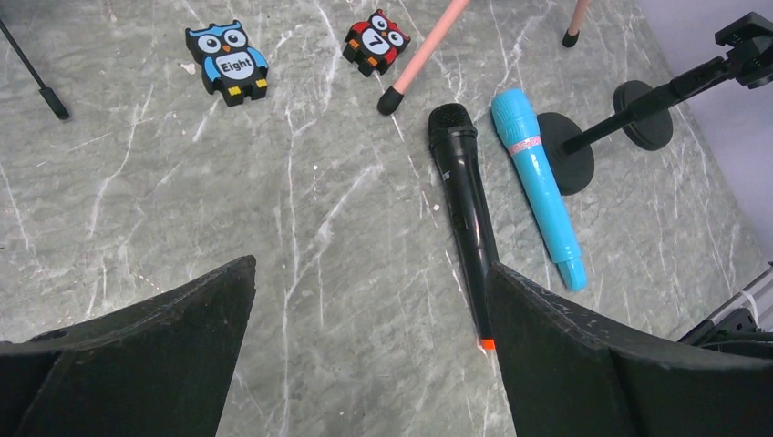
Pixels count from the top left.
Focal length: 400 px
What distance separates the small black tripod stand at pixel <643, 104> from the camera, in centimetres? The depth is 38.9 cm.
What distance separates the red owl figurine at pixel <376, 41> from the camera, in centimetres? The depth is 40.7 cm.
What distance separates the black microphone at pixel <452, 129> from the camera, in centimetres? The depth is 38.1 cm.
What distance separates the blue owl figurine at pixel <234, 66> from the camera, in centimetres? The depth is 33.5 cm.
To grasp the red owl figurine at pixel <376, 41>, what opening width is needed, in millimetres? About 55 mm across.
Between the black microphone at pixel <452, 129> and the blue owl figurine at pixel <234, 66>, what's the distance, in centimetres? Approximately 20.4 cm.
